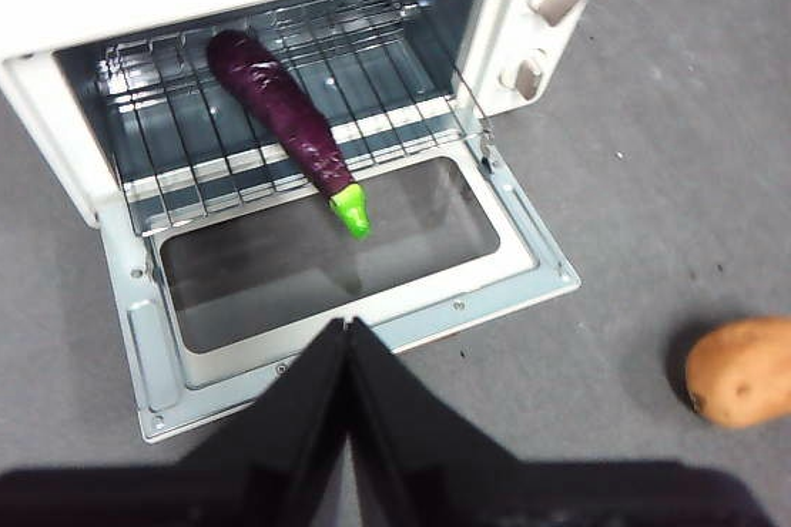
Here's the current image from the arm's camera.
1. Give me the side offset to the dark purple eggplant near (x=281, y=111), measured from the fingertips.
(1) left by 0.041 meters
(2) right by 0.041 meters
(1) left by 0.041 meters
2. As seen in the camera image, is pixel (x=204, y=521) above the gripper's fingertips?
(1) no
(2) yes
(1) no
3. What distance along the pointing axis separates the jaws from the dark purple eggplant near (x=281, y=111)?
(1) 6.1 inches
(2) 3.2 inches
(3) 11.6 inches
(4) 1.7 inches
(3) 11.6 inches
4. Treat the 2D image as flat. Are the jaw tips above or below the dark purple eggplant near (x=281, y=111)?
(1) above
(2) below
(2) below
